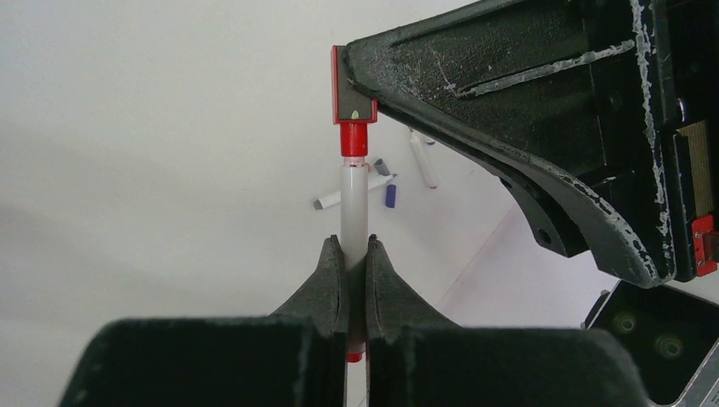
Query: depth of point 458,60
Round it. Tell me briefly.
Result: The camera sees point 458,60 at a depth of 0.11 meters.
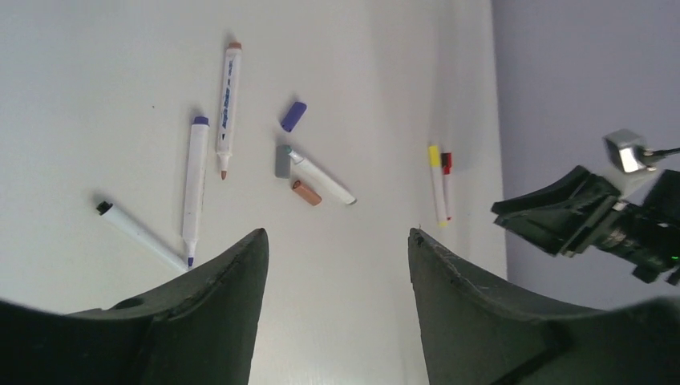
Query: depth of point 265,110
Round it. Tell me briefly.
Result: The camera sees point 265,110 at a depth of 0.31 meters.
